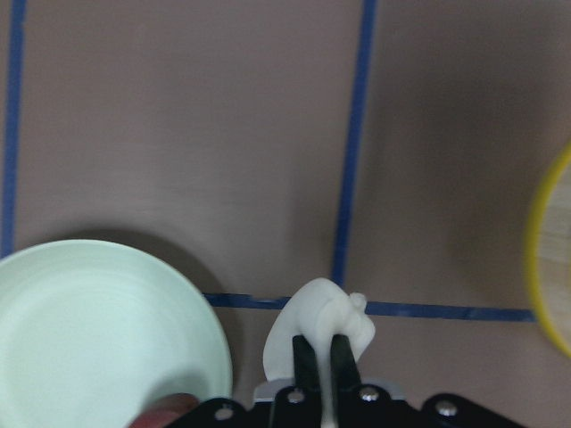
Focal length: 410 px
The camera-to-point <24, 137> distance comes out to 28.7 cm.
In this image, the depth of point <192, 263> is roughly 30.0 cm.
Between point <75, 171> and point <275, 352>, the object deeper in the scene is point <75, 171>.
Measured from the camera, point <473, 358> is 31.8 cm away.
